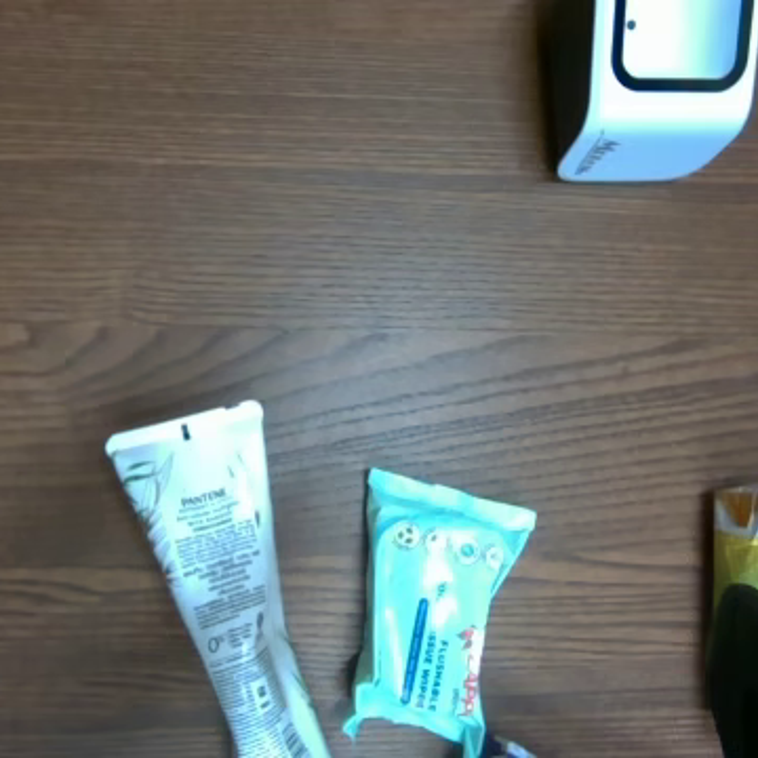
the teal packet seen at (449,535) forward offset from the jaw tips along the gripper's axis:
8.1 in.
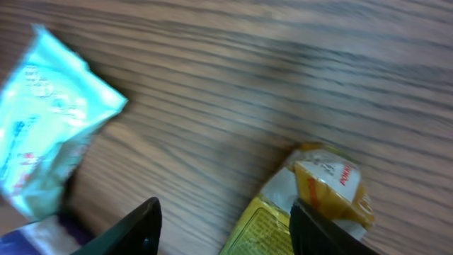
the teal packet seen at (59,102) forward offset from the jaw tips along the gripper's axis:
2.7 in.
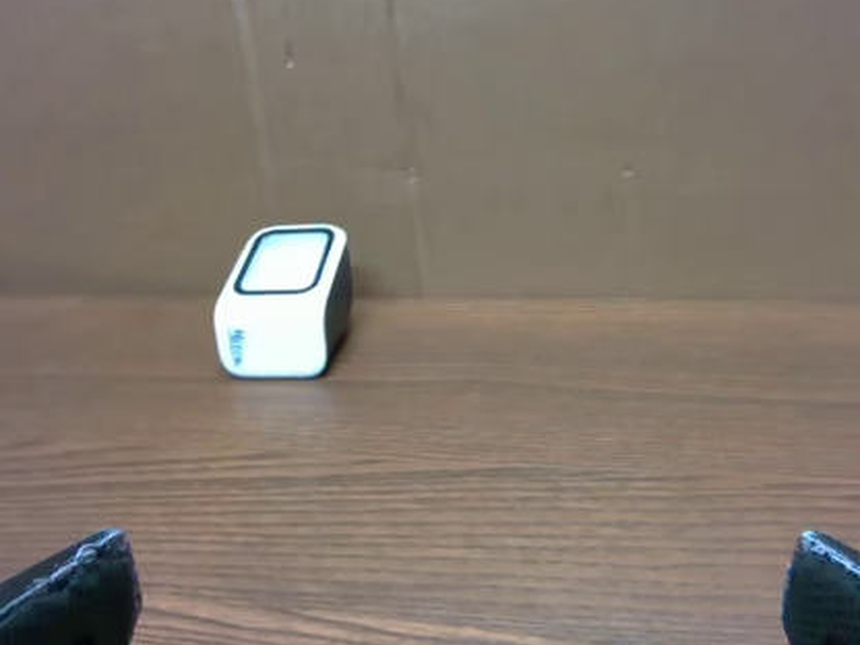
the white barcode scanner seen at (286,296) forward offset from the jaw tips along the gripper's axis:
16.1 in.
